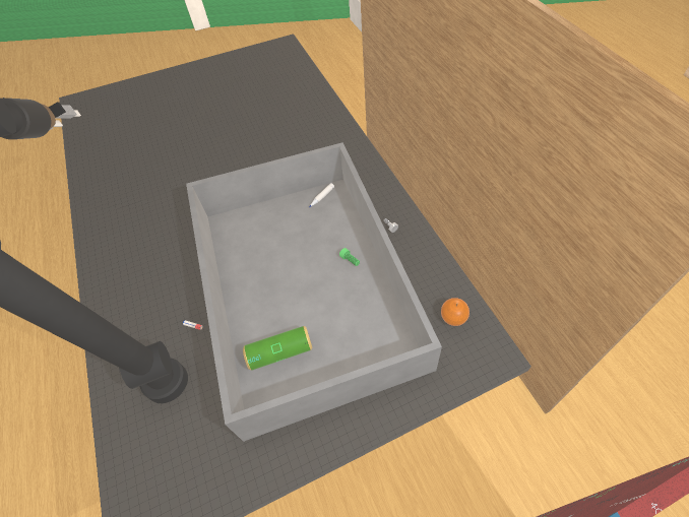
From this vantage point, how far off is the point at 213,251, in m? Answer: about 1.135 m
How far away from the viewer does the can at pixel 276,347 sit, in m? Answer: about 0.926 m
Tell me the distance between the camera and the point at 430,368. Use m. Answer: about 0.900 m
